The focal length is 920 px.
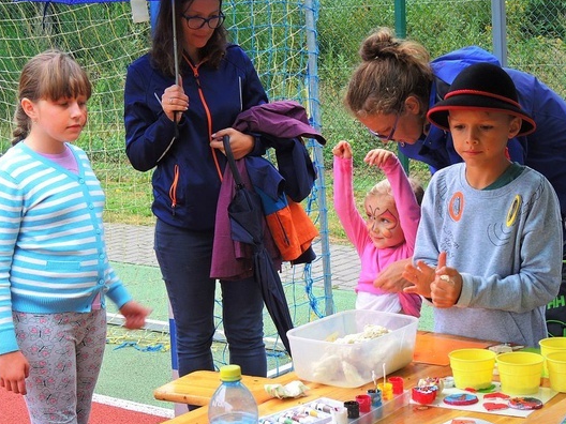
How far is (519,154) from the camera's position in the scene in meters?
2.86

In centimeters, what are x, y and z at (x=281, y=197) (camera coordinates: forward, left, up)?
(358, 1, 6)

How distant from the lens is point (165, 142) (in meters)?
3.37

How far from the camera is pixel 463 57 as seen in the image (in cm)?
297

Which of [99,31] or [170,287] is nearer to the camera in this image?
[170,287]

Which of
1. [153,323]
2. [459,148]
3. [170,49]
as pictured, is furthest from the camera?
[153,323]

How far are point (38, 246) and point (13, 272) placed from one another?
0.36 ft

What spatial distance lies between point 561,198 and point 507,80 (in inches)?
25.4

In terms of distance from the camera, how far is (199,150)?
345 centimetres

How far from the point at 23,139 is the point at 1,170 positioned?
27 cm

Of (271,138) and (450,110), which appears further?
(271,138)

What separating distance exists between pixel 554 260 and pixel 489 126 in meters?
0.42

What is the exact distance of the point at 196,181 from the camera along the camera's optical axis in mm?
3418

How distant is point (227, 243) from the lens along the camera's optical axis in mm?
3361

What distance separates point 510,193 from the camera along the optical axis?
2586mm

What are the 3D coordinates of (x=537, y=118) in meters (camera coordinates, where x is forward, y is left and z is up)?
(2.99, -0.83, 0.31)

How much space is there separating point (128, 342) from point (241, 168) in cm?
267

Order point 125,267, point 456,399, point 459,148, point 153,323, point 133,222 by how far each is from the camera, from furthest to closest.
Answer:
point 133,222 > point 125,267 > point 153,323 > point 459,148 > point 456,399

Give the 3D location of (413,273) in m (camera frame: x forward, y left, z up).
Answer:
(2.48, -0.35, -0.17)

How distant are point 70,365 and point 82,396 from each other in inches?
7.5

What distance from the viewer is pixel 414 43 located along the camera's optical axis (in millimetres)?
3108

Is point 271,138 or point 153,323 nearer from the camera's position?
point 271,138

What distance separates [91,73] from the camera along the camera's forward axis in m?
6.32
